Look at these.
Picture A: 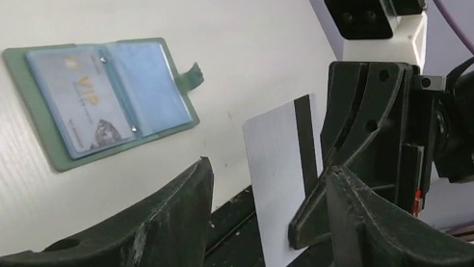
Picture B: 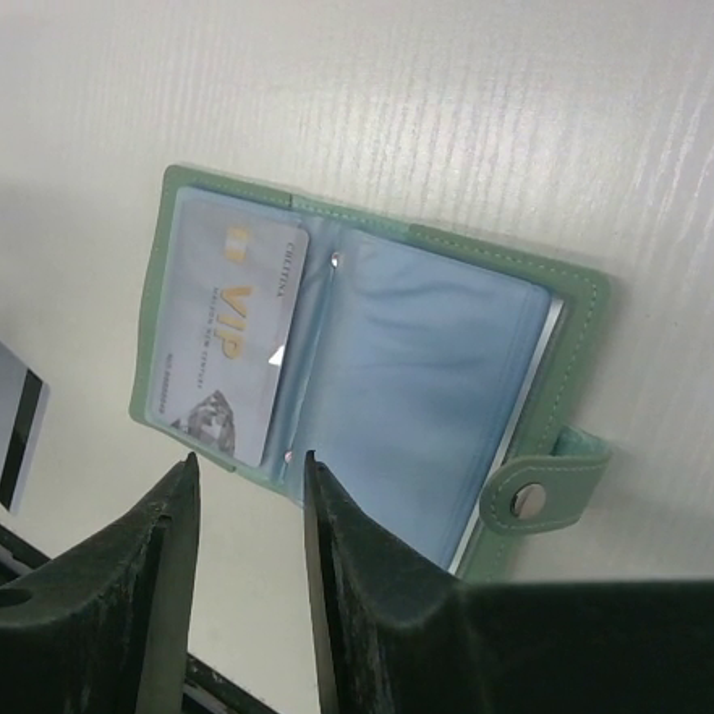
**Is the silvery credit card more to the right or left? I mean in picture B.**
left

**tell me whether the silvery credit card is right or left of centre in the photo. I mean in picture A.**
left

